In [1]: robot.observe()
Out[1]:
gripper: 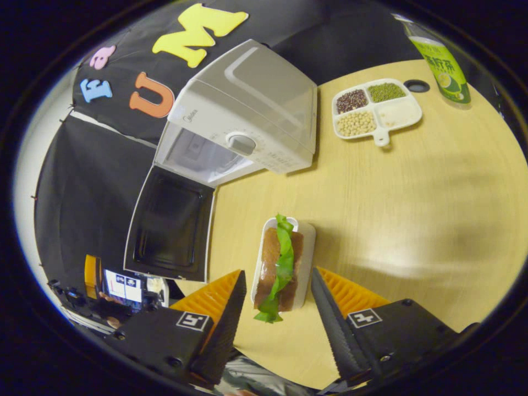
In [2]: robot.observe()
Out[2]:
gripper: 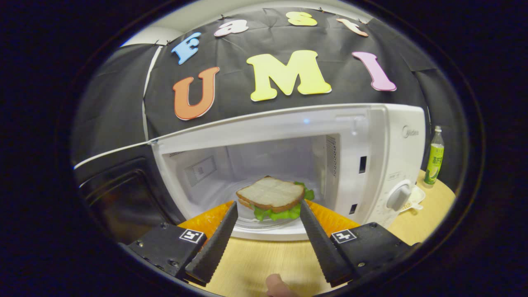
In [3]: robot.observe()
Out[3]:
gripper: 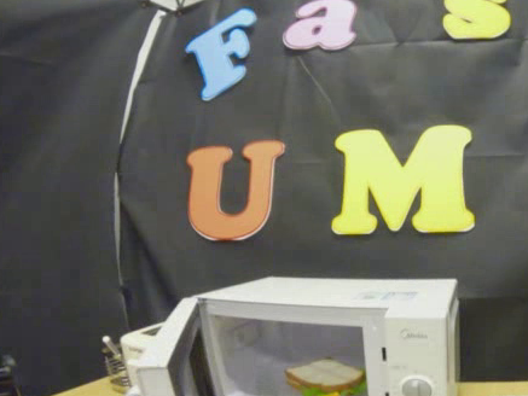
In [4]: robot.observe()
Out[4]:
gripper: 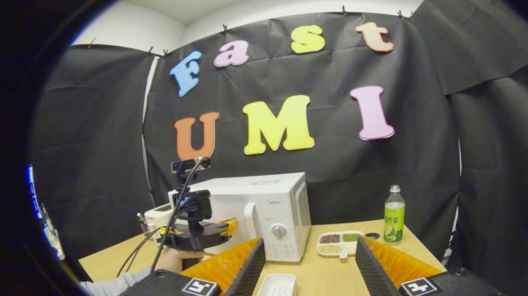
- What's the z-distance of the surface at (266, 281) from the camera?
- Around 0.340 m.
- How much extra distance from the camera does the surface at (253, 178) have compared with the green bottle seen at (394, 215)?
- Around 0.340 m.
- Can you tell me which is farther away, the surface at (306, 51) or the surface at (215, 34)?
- The surface at (215, 34).
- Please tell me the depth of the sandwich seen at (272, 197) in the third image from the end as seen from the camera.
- Around 0.259 m.
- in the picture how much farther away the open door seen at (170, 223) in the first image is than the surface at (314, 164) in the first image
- Around 0.182 m.
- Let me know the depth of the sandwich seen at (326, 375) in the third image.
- Around 0.621 m.
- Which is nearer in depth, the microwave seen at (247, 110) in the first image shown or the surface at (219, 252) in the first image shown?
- The microwave seen at (247, 110) in the first image shown.
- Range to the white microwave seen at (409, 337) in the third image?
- Around 0.447 m.
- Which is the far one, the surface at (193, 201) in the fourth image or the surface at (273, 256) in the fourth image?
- The surface at (273, 256) in the fourth image.
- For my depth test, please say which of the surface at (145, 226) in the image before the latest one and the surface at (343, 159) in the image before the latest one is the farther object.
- The surface at (145, 226) in the image before the latest one.
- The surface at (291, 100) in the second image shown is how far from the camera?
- Around 0.478 m.
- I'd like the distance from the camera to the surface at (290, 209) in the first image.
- Around 0.310 m.
